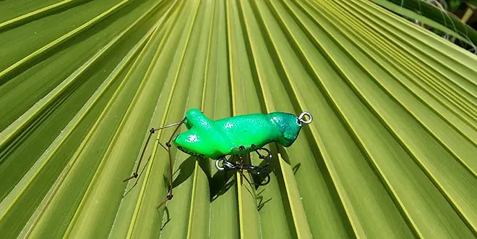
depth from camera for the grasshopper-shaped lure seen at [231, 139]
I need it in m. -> Somewhere near 0.21 m.
